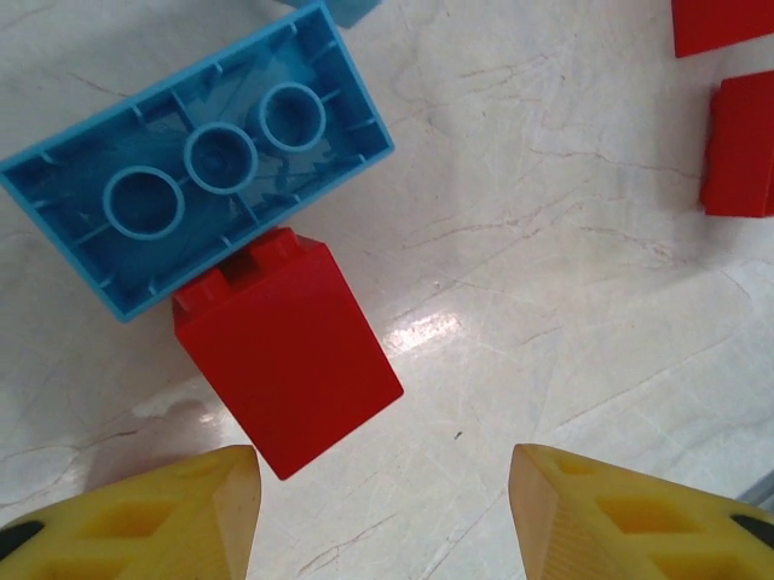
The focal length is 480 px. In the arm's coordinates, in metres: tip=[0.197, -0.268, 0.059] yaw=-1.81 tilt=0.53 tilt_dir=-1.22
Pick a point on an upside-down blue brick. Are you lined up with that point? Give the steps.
Upside-down blue brick: pixel (200, 169)
Spot straight below the gripper: (315, 397)
Offset right in the image ≈ -0.028 m
Offset up in the image ≈ 0.058 m
Image right, in the arm's axes = (cos(yaw), sin(yaw)) = (cos(-1.81), sin(-1.81)) = (-0.237, -0.972)
Image up, in the arm's axes = (-sin(yaw), cos(yaw)) = (0.972, -0.237)
Move = offset right × image right + offset up × image up = -0.028 × (-0.237, -0.972) + 0.058 × (0.972, -0.237) = (0.063, 0.013) m
Goal = tip + move = (0.197, -0.268) + (0.063, 0.013) = (0.260, -0.255) m
Length of the move = √(0.063² + 0.013²) = 0.064 m
Lined up (within 0.02 m)? 0.064 ≥ 0.02, so no
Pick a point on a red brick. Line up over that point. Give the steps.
Red brick: pixel (288, 351)
Spot straight below the gripper: (315, 397)
Offset right in the image ≈ -0.015 m
Offset up in the image ≈ 0.024 m
Image right, in the arm's axes = (cos(yaw), sin(yaw)) = (cos(-1.81), sin(-1.81)) = (-0.237, -0.972)
Image up, in the arm's axes = (-sin(yaw), cos(yaw)) = (0.972, -0.237)
Move = offset right × image right + offset up × image up = -0.015 × (-0.237, -0.972) + 0.024 × (0.972, -0.237) = (0.027, 0.009) m
Goal = tip + move = (0.197, -0.268) + (0.027, 0.009) = (0.224, -0.259) m
Length of the move = √(0.027² + 0.009²) = 0.028 m
Lined up before the move (within 0.02 m)? 0.028 ≥ 0.02, so no
